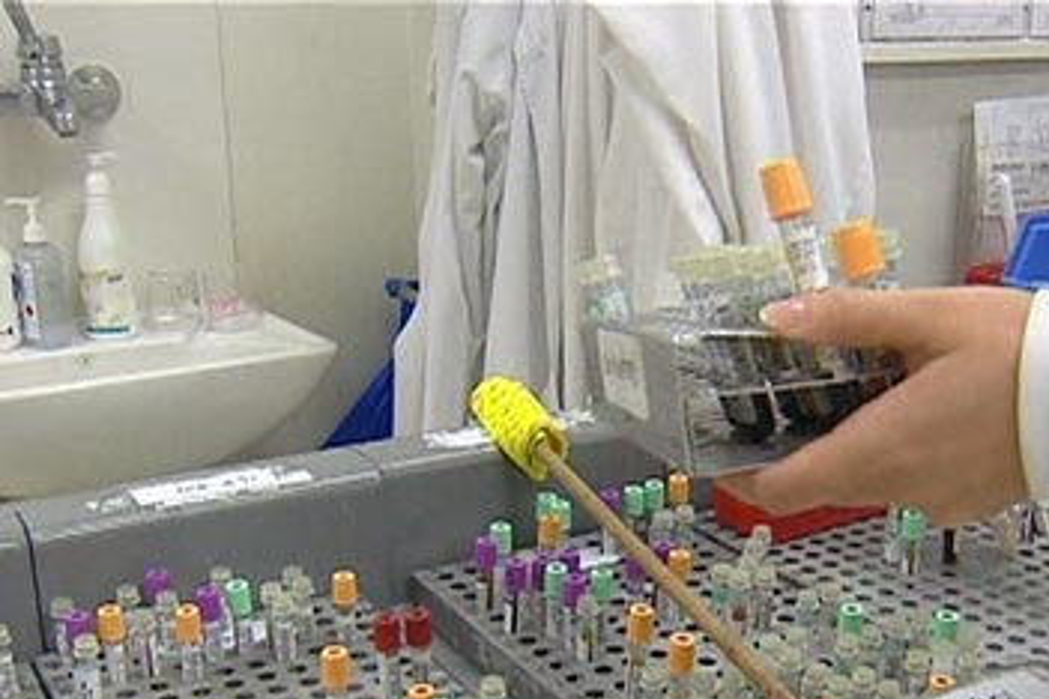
the white plastic bottle at (x=103, y=258) depth value: 233 cm.
the white plastic bottle at (x=103, y=258) length: 20 cm.
